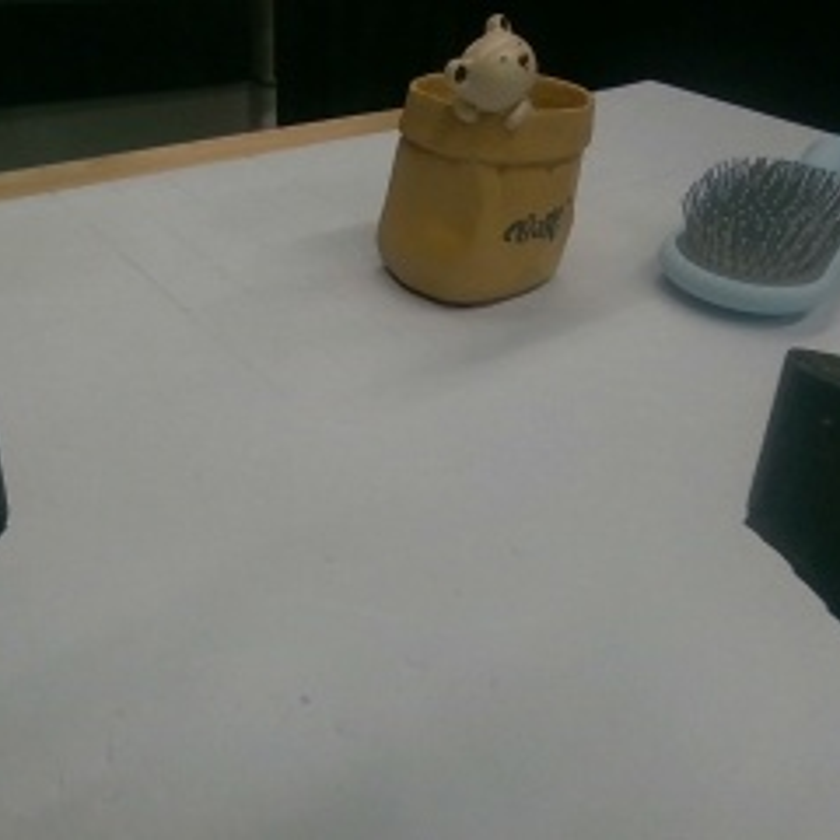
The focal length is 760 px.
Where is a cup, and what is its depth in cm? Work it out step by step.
Position in the image: (484, 183)
Edges: (394, 169), (572, 206)
Apparent size = √((572 - 394)² + (206 - 169)²) = 182 px
Physical size ≈ 7.5 cm
Depth = focal length × physical size / apparent size = 760 × 7.5 / 182 = 31.3 cm
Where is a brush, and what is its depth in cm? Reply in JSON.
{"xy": [768, 232], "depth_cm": 32.3}
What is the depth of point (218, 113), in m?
1.807
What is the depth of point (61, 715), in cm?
16.3
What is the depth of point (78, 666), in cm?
17.2
